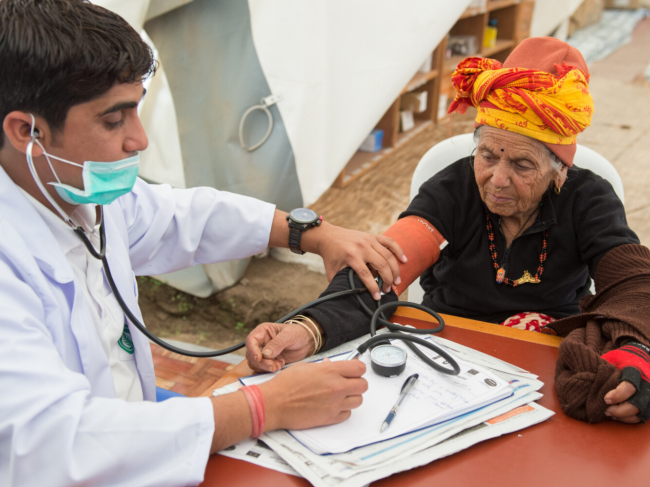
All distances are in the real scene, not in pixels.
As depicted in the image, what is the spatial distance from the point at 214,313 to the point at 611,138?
144 inches

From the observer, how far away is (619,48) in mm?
7595

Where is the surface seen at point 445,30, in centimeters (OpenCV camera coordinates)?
(51, -91, 240)

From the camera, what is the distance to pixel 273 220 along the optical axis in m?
1.33

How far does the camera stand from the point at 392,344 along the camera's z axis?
104 cm

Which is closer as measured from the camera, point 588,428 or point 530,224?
point 588,428

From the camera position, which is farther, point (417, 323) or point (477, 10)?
point (477, 10)

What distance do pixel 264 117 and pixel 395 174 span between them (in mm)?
1700

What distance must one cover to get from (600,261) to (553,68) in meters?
0.43

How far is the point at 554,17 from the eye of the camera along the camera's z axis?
21.3 feet

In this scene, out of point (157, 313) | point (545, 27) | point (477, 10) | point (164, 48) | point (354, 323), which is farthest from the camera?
point (545, 27)

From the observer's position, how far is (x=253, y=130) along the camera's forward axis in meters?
2.45

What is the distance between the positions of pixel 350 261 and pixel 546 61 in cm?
61

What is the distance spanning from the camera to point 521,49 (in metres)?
1.26

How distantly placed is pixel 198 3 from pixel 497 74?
149 cm

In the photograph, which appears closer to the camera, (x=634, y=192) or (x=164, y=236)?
(x=164, y=236)

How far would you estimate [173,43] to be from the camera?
92.0 inches

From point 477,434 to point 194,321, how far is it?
2.18 m

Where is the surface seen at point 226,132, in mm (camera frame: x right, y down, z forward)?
(-427, -483, 2441)

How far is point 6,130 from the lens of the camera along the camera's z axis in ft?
2.78

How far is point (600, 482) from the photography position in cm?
77

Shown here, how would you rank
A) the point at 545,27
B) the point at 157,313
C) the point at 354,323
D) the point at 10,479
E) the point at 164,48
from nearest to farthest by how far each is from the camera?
the point at 10,479, the point at 354,323, the point at 164,48, the point at 157,313, the point at 545,27

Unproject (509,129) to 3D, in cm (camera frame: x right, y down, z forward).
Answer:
(41, -25, 125)
